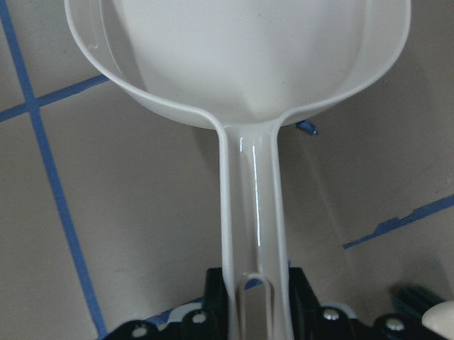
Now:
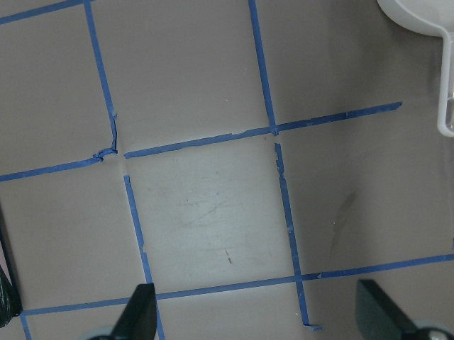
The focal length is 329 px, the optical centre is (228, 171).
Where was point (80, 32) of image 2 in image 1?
out of view
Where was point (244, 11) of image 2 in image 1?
[41, 172]
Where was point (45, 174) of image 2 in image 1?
out of view
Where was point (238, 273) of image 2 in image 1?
out of view
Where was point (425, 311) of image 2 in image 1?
out of view
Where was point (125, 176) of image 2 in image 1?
out of view
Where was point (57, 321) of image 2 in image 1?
out of view
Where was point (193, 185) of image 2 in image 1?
out of view
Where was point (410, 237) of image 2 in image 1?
out of view
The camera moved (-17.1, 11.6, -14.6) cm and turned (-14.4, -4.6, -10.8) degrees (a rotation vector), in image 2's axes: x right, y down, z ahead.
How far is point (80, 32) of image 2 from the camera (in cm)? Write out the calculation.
Match in image 1: out of view, so can't triangulate
Depth ≈ 49.4 cm
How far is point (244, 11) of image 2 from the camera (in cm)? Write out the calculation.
Match in image 1: (41, 172)
Lens distortion: small
With the camera's turn undone = (41, 172) rotated by (14.4, 4.6, 10.8) degrees = (78, 56)
Parallax in x = 78 - 244 = -166 px
Pixels from centre = 78 - 228 = -150 px
Depth = (focal length × move right - pixels from centre × move ahead) / parallax = (329 × (-17.1) - (-150) × (-14.6)) / (-166) = (-5625.9 - 2190) / (-166) = -7815.9 / (-166) = 47.1 cm
